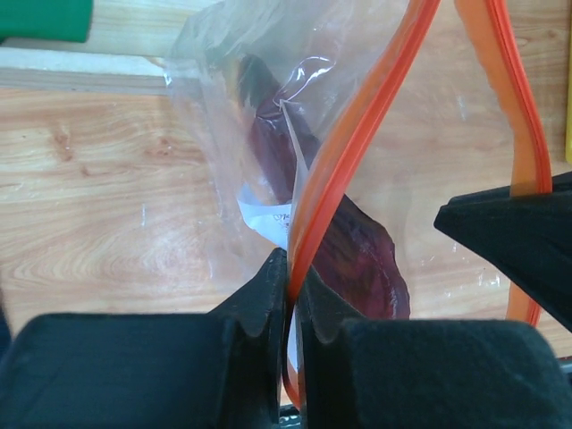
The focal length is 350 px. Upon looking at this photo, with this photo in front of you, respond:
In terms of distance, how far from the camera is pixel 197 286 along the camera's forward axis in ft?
1.132

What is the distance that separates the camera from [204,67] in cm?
31.7

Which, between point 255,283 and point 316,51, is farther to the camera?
point 316,51

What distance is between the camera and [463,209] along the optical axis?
0.137 metres

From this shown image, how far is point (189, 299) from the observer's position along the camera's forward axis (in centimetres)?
34.5

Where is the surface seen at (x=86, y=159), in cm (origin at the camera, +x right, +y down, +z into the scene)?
(-19.3, -5.5, 32.5)

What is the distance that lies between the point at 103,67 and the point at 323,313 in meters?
0.285

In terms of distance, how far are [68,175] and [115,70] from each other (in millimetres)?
114

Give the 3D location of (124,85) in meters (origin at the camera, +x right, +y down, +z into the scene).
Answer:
(-0.148, -0.117, 0.306)

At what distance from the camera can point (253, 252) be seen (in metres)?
0.351

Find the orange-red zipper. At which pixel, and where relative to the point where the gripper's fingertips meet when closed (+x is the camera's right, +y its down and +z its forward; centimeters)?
[353, 143], offset (2.2, -4.3, -3.2)

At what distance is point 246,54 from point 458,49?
22.6cm

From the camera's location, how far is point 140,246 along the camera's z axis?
33.6 cm

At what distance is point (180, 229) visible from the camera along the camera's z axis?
1.116 ft

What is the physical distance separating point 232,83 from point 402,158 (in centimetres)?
18.9

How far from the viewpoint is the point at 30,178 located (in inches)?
12.56

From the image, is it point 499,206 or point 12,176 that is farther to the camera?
point 12,176

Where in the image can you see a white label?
(264, 214)

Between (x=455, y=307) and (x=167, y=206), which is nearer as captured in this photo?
(x=167, y=206)
